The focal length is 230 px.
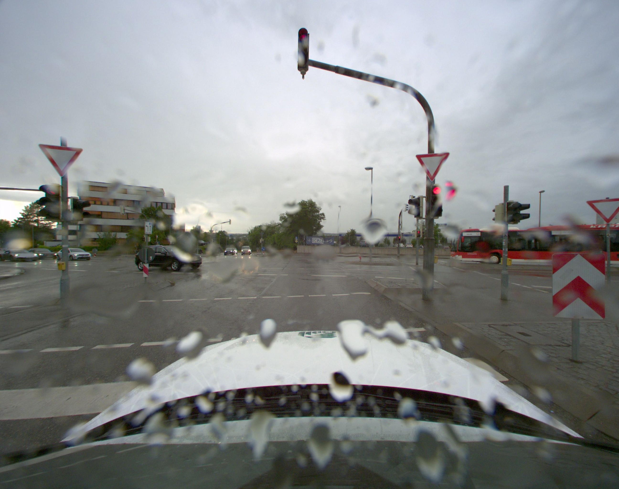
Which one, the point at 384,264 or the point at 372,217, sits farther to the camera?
the point at 372,217

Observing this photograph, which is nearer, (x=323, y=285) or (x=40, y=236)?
(x=323, y=285)

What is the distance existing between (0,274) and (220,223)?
2922cm

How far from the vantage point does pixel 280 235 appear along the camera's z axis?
72.9m

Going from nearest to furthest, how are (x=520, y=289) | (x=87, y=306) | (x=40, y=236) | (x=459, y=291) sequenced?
(x=520, y=289) < (x=87, y=306) < (x=459, y=291) < (x=40, y=236)

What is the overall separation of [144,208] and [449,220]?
64.6m

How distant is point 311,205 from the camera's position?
4912cm

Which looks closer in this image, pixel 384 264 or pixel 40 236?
pixel 384 264

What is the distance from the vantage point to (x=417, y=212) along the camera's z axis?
6301 millimetres

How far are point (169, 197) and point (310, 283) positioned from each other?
2612 inches

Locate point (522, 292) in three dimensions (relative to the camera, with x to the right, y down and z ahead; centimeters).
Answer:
(261, 60, 290)

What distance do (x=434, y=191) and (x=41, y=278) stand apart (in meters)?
18.9

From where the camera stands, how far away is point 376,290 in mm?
7558

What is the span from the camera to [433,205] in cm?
606

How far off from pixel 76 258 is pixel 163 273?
92.8ft

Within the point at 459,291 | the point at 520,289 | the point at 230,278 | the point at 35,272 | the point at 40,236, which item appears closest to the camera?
the point at 520,289

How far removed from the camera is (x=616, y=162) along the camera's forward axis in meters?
2.56

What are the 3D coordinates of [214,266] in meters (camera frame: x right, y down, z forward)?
(-7.77, 1.80, 18.16)

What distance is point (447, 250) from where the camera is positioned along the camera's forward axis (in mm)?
31764

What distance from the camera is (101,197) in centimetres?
5498

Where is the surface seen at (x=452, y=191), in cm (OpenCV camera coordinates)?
(373, -138, 622)

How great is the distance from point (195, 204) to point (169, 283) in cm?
3316

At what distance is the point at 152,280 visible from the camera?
8968mm
